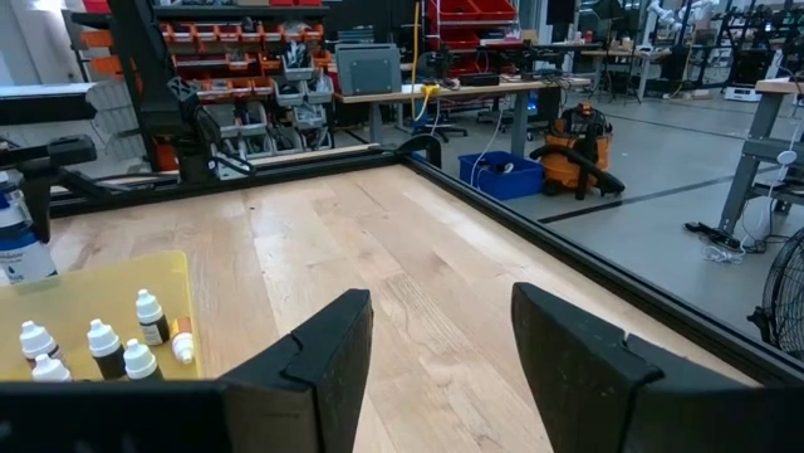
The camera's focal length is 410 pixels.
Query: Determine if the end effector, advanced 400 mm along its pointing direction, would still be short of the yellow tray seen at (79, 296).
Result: Nope.
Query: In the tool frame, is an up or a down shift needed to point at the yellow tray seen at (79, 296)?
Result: Down.
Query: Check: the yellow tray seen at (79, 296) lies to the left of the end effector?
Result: Yep.
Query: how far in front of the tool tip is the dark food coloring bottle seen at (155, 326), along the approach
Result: 174 mm.
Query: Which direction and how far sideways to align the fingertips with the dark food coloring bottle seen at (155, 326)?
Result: Left by 206 mm.
